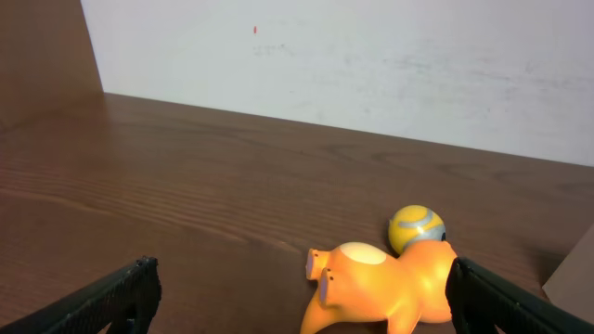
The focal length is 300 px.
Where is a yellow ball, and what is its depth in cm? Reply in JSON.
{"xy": [415, 223], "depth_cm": 30.1}
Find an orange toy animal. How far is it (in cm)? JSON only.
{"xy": [376, 288], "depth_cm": 22.0}
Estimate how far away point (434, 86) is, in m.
0.54
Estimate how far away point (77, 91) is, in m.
0.59
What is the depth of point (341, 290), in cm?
21.5
